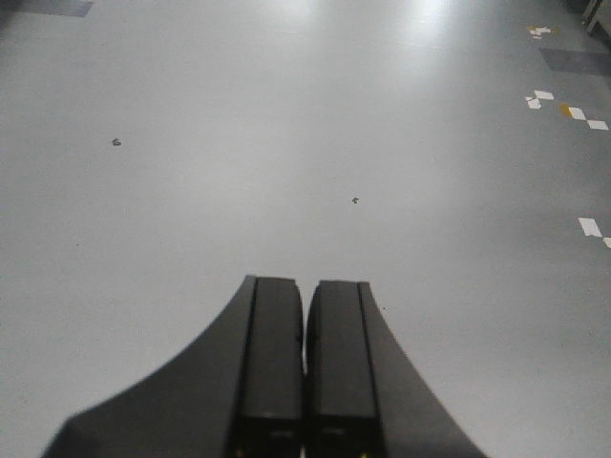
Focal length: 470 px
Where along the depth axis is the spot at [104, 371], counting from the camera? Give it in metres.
1.025 metres
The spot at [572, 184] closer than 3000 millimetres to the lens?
Yes
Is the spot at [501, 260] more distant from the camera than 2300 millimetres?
No
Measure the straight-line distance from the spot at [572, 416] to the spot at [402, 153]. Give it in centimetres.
87.8 centimetres
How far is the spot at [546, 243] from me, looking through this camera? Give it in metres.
1.431 metres
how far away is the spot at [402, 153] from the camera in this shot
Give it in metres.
1.584 metres
